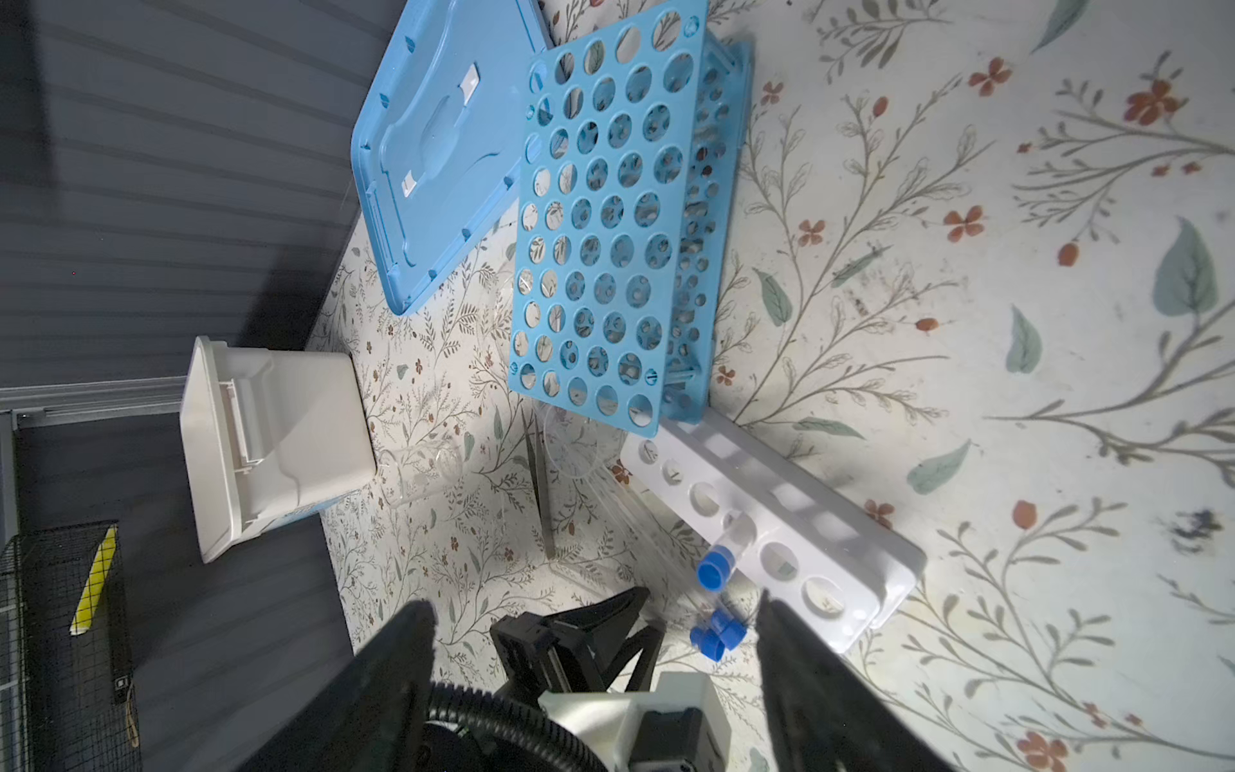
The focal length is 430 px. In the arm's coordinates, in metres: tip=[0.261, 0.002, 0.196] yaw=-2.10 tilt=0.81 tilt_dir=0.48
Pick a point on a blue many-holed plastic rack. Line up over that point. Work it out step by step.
Blue many-holed plastic rack: pixel (640, 94)
Where the gripper would land: (819, 455)
Error right in the picture ≈ -0.081 m
Error up in the picture ≈ 0.183 m
Picture right, in the arm's axes = (cos(yaw), sin(yaw)) = (cos(-2.10), sin(-2.10)) = (-0.505, -0.863)
Picture up, in the arm's axes = (-sin(yaw), cos(yaw)) = (0.863, -0.505)
Move = error right × picture right + error up × picture up = -0.081 × (-0.505, -0.863) + 0.183 × (0.863, -0.505) = (0.199, -0.023) m
New position = tip + move = (0.261, 0.002) + (0.199, -0.023) = (0.460, -0.021) m
Length of the move = √(0.199² + (-0.023)²) = 0.200 m
Lined up before moving (within 0.02 m)? 0.200 ≥ 0.02, so no
